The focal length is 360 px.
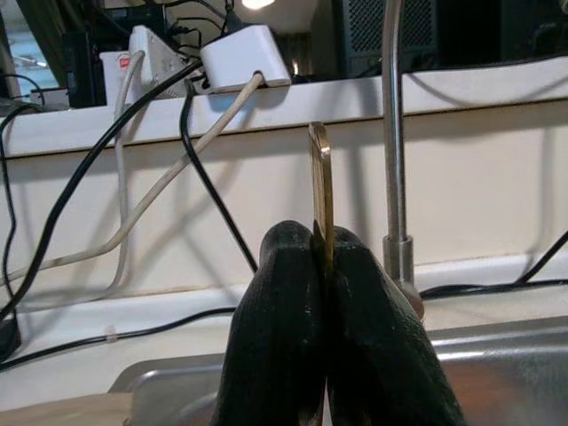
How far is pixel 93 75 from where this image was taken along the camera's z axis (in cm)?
38.8

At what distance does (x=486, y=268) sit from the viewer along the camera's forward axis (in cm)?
39.5

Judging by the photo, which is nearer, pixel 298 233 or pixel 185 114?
pixel 298 233

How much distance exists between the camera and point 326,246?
73mm

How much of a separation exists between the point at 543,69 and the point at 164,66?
0.37m

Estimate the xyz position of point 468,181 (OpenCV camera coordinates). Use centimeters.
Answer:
(19.9, -2.8, 38.4)

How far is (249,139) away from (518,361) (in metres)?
0.32

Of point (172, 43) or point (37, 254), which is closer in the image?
point (37, 254)

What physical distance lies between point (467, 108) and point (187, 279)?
13.55 inches

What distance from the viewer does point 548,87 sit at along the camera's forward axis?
0.34 meters

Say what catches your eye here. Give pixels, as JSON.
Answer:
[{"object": "thin brass-coloured utensil", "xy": [320, 177]}]

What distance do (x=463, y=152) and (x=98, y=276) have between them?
41.7 centimetres

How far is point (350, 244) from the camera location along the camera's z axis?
7.7cm

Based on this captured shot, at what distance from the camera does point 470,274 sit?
1.290 feet

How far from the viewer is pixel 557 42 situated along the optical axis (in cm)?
37.4

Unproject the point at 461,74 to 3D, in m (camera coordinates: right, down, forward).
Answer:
(0.164, -0.123, 0.329)

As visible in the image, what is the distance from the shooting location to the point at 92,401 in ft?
0.88
